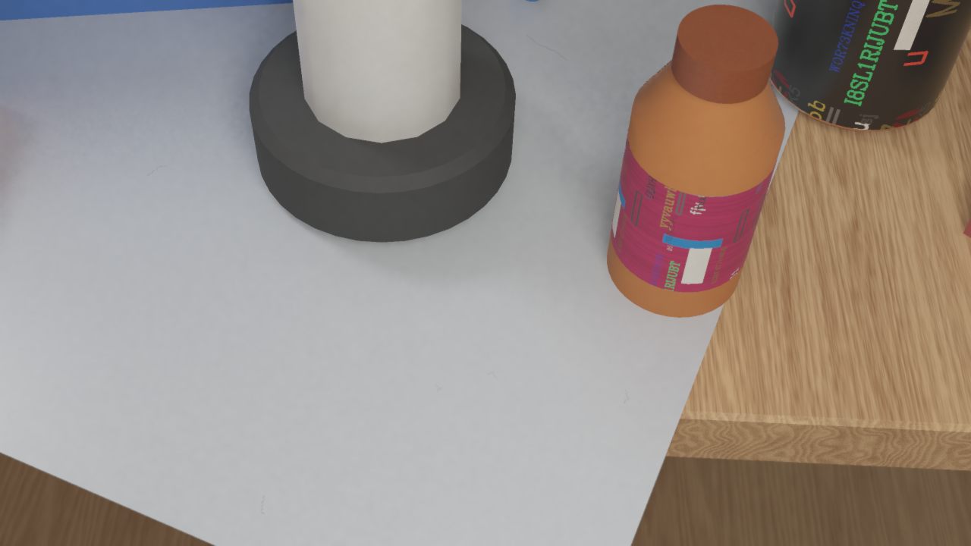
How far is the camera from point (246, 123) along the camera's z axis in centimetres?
49.0

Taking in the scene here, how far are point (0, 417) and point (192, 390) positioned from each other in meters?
0.062

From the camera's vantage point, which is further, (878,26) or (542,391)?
(878,26)

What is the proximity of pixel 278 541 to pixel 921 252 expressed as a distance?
0.257 meters

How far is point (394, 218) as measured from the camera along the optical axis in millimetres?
439

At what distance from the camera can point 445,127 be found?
0.443 metres

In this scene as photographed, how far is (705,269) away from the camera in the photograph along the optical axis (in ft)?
1.363

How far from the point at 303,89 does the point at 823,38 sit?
0.648 ft

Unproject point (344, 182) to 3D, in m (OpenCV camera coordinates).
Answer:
(-0.049, -0.032, 0.428)

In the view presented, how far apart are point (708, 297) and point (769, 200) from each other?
0.213 feet

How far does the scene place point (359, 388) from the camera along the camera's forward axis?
1.359 feet

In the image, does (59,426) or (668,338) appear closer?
(59,426)

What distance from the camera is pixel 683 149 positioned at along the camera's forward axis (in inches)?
14.82

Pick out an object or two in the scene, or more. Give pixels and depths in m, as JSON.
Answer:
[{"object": "bottle", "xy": [697, 165], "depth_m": 0.377}]

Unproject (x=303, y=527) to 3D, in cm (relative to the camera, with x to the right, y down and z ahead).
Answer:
(-5.7, 7.9, 38.2)

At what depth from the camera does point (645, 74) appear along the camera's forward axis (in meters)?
0.514

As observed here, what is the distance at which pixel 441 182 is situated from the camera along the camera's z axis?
432 millimetres

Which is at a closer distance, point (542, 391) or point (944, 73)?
point (542, 391)
